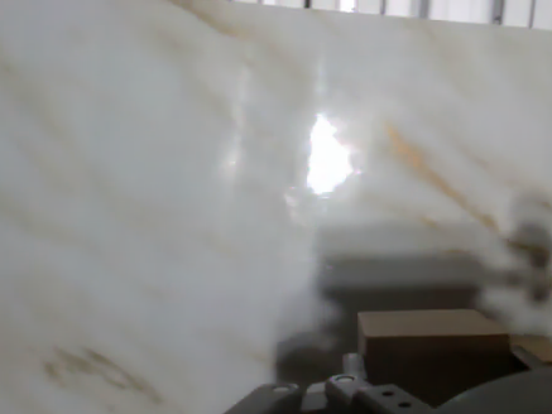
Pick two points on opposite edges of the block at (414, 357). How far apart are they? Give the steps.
Real span ≈ 4.7 cm
Edge pixels: (362, 359), (511, 354)
Apparent span = √((511 - 362)² + (359 - 354)²) = 149 px
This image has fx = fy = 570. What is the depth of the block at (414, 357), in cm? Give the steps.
Distance from the camera = focal length · real span / apparent span = 570 · 4.7 / 149 = 18.0 cm
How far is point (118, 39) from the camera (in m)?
0.343
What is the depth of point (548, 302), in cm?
35.2
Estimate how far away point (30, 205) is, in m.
0.346
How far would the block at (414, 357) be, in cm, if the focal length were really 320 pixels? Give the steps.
Distance from the camera = focal length · real span / apparent span = 320 · 4.7 / 149 = 10.1 cm
